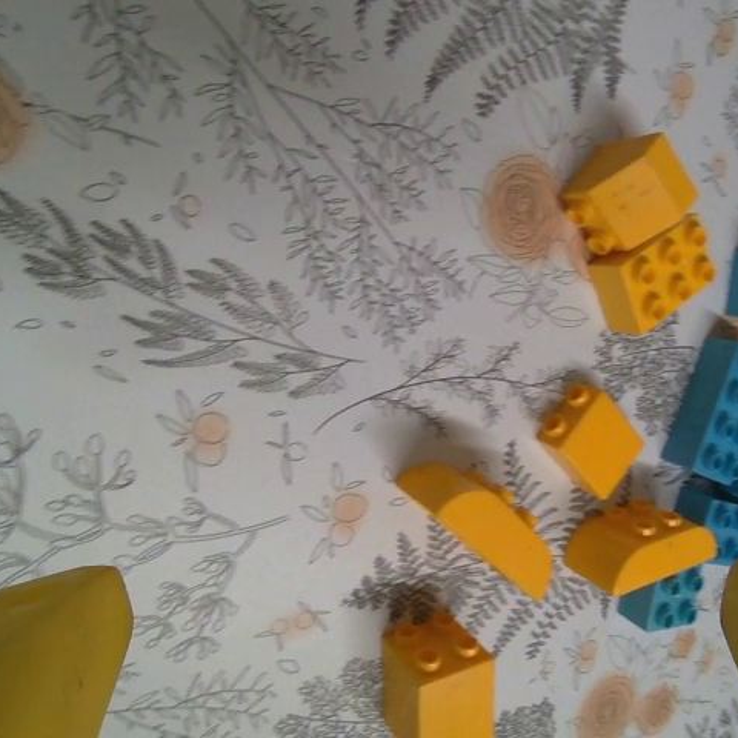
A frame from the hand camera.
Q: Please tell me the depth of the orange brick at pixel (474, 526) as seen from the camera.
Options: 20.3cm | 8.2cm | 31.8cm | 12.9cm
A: 20.3cm
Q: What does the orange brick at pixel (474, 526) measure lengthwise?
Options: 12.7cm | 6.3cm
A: 6.3cm
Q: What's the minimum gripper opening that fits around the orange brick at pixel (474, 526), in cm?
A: 2.3cm
